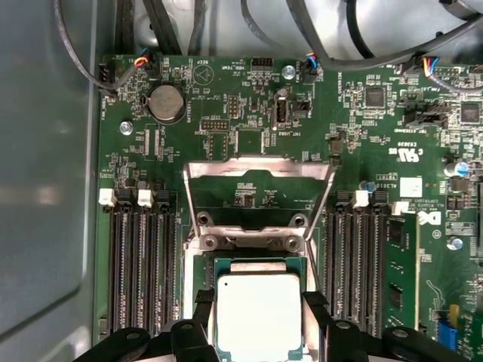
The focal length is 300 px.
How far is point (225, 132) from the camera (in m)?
0.176
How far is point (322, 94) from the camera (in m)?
0.177
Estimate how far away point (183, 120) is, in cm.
17.6
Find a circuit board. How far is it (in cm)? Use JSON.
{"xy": [389, 130], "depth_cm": 17.7}
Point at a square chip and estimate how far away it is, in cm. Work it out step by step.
Location: (470, 109)
Opposite edges: (470, 102), (470, 123)
Apparent span = 123 - 102 = 21 px
Actual span ≈ 1.2 cm
Depth = focal length × actual span / apparent span = 300 × 1.2 / 21 = 17.1 cm
